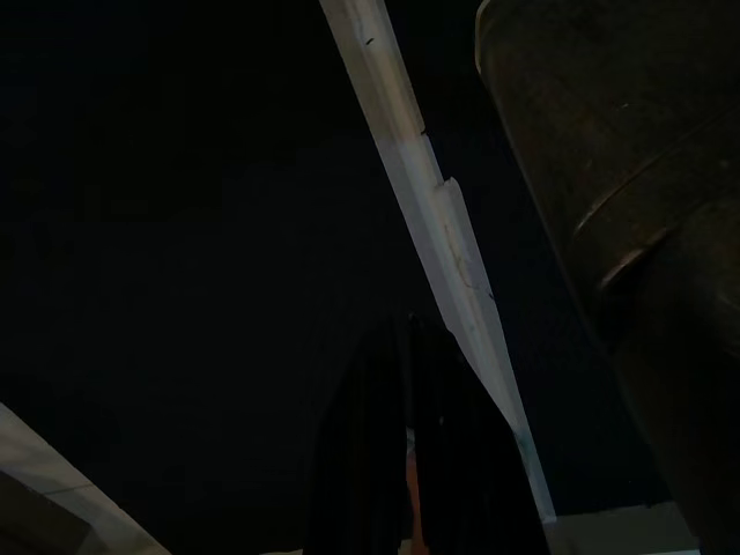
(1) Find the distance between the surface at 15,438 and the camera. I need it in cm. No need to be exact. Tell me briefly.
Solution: The surface at 15,438 sits 87cm from the camera.
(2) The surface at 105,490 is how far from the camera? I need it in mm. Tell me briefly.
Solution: The surface at 105,490 is at a depth of 970mm.
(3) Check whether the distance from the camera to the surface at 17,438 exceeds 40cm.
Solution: yes
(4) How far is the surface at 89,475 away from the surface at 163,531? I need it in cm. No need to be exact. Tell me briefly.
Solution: A string stretched from the surface at 89,475 to the surface at 163,531 would measure 21cm.
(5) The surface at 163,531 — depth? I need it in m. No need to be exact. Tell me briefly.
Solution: From the viewpoint of this photo, the surface at 163,531 is 1.03m away.
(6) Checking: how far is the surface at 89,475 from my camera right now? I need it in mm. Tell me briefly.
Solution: The estimated depth of the surface at 89,475 from the camera is 946mm.
